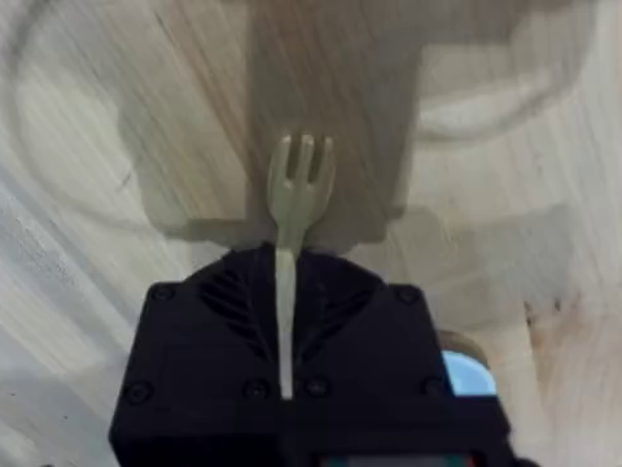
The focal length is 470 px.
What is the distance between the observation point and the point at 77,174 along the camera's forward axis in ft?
0.58

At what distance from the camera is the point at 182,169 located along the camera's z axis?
18.0cm

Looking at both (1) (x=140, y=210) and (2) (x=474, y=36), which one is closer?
(2) (x=474, y=36)

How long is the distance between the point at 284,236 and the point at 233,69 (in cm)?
7.3

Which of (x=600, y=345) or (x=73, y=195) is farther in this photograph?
(x=600, y=345)

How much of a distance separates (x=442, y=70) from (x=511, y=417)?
0.22 meters

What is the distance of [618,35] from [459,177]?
67 millimetres

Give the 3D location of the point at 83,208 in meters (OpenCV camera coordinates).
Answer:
(-0.092, -0.010, 0.187)

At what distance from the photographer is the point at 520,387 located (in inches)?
10.68

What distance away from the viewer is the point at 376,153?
182 mm

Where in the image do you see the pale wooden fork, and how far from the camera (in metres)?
(298, 175), 0.181 metres

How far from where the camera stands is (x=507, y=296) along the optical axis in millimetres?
230

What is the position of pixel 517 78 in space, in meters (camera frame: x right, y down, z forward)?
(0.071, -0.054, 0.169)

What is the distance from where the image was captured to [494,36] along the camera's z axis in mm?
160

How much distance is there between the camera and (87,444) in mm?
282

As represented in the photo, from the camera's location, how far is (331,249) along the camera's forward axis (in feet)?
0.68

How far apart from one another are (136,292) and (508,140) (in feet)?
0.56

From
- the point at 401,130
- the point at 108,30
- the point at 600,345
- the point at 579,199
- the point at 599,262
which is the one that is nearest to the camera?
the point at 108,30
